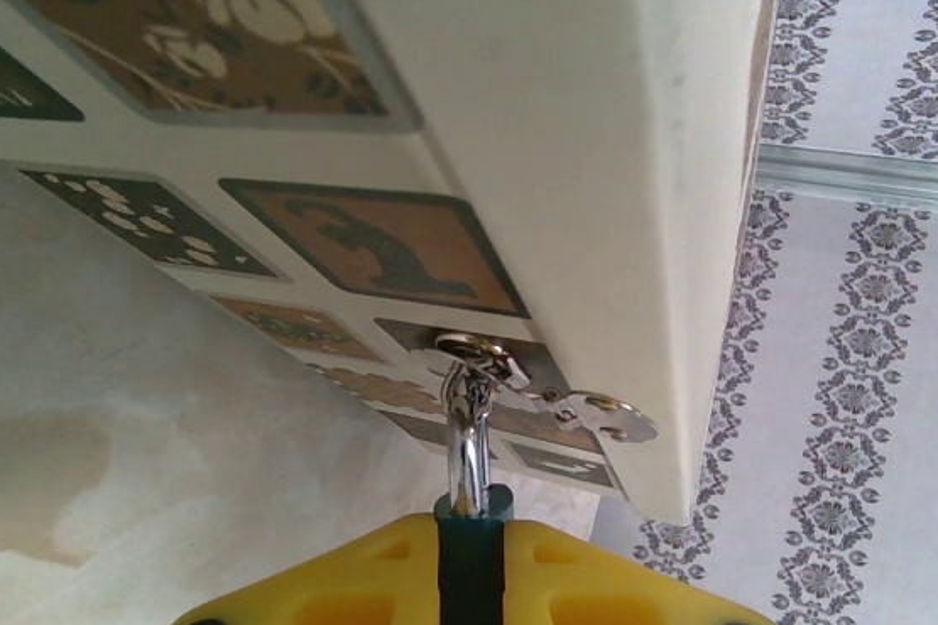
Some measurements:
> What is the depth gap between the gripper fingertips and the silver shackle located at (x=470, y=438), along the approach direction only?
0.006 metres
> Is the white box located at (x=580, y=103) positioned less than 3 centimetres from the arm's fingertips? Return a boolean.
False
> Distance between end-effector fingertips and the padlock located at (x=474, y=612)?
0.011 metres
